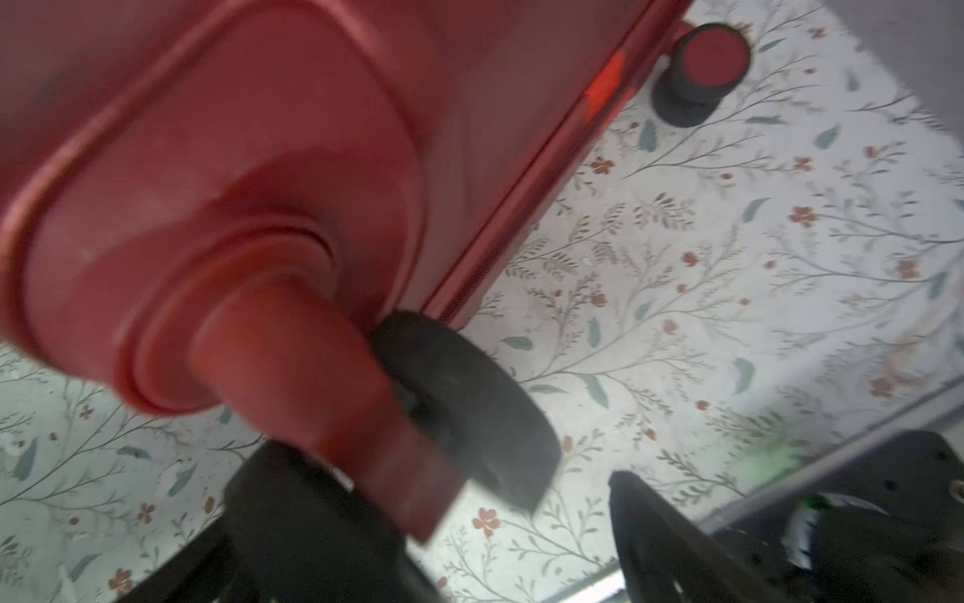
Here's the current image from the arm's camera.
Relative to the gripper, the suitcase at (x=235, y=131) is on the left.
